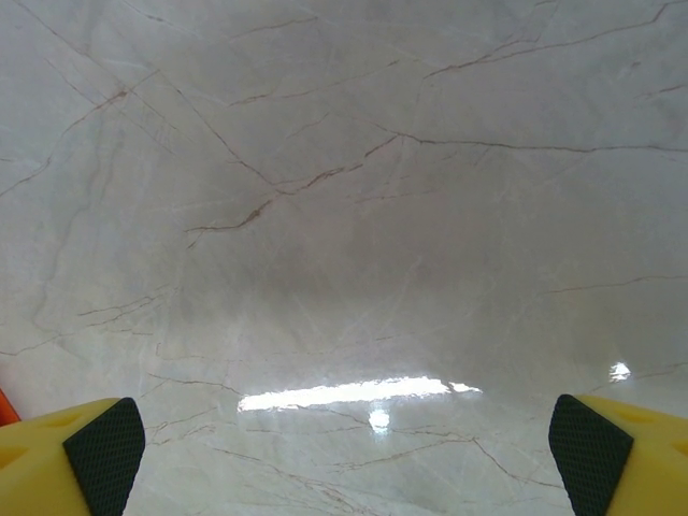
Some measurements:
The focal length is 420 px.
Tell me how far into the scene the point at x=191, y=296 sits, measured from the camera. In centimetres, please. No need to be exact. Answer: 13 centimetres
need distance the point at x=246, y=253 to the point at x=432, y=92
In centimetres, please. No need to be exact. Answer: 7 centimetres
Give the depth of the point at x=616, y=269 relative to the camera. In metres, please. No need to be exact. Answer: 0.10 metres
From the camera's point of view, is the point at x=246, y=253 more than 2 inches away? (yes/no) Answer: yes
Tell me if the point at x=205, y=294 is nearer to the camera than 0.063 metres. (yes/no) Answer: no
